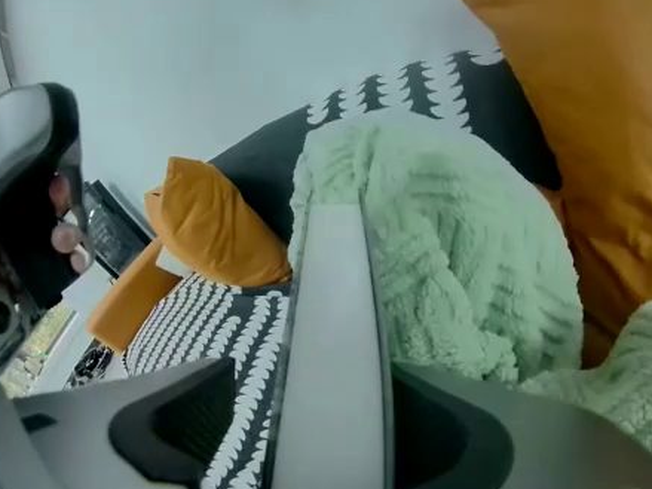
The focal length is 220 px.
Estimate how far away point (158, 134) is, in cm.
65.7
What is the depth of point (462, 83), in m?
0.204
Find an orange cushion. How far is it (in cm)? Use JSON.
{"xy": [199, 214], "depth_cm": 37.4}
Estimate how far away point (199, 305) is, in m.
0.594
